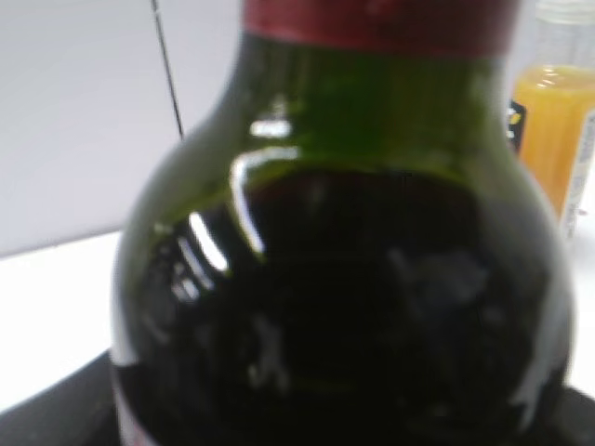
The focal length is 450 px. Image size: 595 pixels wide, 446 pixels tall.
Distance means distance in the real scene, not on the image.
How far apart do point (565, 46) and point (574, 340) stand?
171 millimetres

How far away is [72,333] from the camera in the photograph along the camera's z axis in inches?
11.72

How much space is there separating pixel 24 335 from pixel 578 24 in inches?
15.13

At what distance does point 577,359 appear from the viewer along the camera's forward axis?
0.255m

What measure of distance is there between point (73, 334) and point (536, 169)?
313 millimetres

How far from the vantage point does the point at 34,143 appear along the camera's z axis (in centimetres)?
38.2

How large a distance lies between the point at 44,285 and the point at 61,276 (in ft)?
0.044

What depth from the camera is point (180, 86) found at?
405 millimetres

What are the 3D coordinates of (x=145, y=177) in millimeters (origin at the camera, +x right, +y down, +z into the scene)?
(-140, -28, 416)

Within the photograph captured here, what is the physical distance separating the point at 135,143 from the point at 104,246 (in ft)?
0.308

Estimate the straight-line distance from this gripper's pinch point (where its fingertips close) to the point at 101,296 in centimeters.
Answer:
25.5

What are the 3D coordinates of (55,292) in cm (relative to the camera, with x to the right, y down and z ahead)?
(-17.8, 6.1, 33.6)

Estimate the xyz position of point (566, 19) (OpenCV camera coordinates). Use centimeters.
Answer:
(14.8, -10.4, 25.5)

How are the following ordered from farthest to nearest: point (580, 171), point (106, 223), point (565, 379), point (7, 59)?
1. point (106, 223)
2. point (7, 59)
3. point (580, 171)
4. point (565, 379)

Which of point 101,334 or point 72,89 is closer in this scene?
point 101,334

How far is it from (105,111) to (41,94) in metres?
0.048

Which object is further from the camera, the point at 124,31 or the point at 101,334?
the point at 124,31

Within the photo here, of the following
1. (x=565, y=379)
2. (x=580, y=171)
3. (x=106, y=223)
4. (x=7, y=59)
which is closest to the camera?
(x=565, y=379)

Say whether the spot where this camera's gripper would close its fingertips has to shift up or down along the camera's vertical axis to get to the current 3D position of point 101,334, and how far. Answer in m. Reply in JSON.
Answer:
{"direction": "down", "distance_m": 0.049}

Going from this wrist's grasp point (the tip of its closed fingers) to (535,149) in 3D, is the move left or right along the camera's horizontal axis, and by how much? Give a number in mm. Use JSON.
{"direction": "right", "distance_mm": 144}

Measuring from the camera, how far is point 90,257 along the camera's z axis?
0.371 metres

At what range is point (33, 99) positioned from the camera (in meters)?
0.371

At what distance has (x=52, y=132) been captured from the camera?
1.261ft

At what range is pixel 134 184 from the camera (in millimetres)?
417

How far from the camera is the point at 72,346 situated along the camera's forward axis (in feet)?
0.944

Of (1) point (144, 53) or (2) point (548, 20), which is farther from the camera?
(1) point (144, 53)

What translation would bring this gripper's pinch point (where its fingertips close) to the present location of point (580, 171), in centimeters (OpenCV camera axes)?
(17.3, -5.5, 16.9)
